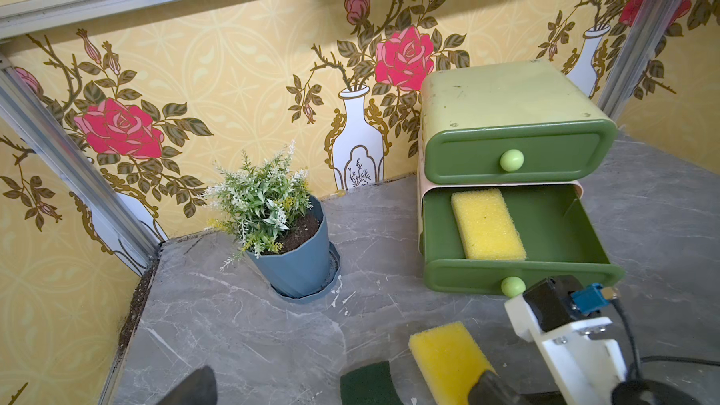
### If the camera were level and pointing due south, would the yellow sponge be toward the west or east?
west

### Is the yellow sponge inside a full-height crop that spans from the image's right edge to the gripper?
yes

